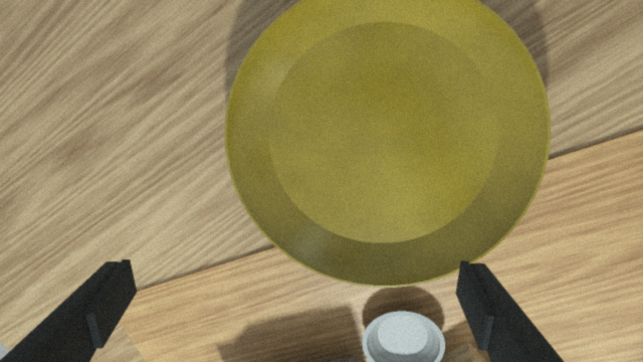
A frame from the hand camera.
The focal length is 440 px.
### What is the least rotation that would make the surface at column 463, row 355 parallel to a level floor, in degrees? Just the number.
90

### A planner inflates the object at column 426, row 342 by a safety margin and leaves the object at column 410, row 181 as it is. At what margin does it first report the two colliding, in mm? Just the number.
26

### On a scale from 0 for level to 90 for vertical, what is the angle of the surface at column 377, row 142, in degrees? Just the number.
0

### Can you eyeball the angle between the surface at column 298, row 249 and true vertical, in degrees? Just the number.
45

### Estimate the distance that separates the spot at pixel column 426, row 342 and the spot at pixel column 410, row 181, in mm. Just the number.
120

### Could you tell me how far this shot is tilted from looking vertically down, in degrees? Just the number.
22

